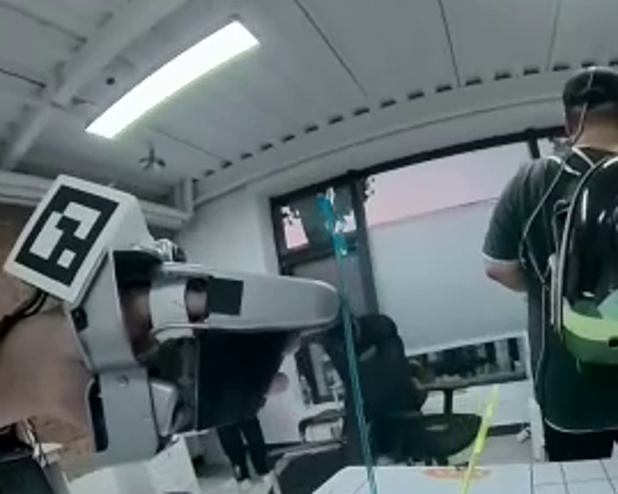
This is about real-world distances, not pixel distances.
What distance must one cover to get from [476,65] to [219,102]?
1983mm

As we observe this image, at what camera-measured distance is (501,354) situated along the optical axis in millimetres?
2655

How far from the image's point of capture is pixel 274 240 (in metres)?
3.88

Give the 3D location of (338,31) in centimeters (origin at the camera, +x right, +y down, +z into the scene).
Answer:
(11.8, -140.9, 225.9)

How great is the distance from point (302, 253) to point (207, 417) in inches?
140.67

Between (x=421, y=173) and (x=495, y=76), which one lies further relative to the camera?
(x=421, y=173)

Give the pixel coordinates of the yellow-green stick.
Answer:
[476, 437]

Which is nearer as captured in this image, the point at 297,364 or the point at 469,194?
the point at 469,194

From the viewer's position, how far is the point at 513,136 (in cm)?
291.6

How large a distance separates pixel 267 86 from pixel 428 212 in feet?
5.65

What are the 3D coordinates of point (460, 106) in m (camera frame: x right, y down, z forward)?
(1.183, -1.242, 2.783)

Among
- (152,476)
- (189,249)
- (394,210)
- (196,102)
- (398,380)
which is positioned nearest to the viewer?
(398,380)

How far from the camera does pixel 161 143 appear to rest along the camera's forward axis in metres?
3.29

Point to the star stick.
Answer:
(361, 423)

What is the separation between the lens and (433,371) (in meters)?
2.95

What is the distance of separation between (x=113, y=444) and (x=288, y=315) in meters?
0.12

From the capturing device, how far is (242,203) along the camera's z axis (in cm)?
382.5

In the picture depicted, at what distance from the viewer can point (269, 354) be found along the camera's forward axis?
217 millimetres

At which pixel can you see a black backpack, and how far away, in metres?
[614, 286], 0.438 metres

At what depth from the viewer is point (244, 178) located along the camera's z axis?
377.5cm
